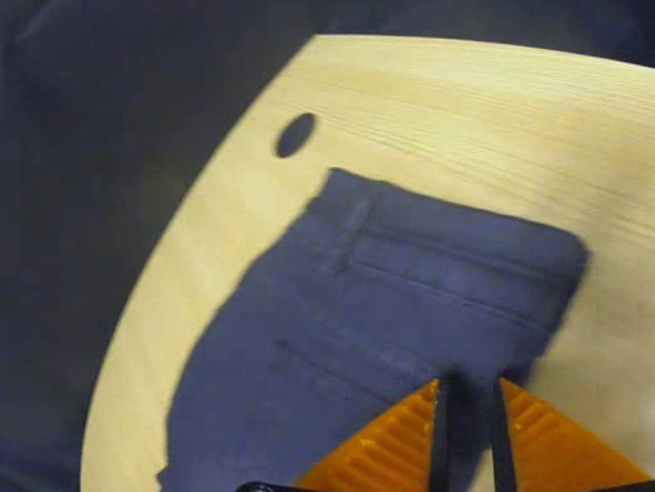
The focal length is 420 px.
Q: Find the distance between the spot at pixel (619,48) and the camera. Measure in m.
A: Depth: 0.533 m.
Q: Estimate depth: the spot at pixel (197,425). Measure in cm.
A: Approximately 28.2 cm.
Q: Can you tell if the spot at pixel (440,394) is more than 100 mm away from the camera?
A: yes
